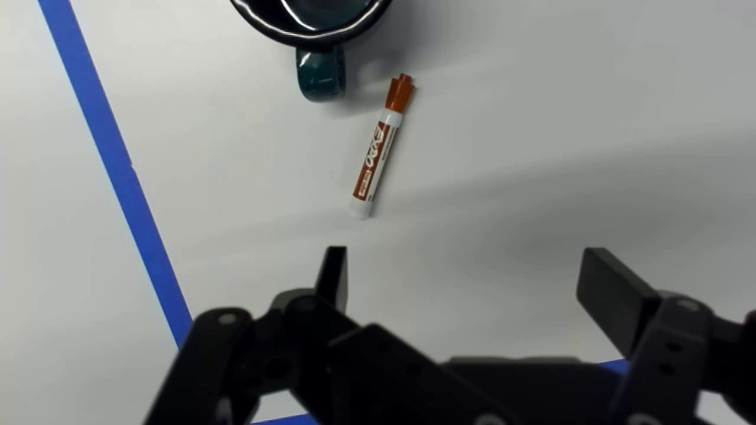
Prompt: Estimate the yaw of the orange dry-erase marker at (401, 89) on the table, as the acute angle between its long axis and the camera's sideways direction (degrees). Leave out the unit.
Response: 71

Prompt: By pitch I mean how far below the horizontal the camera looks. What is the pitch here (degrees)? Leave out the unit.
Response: 73

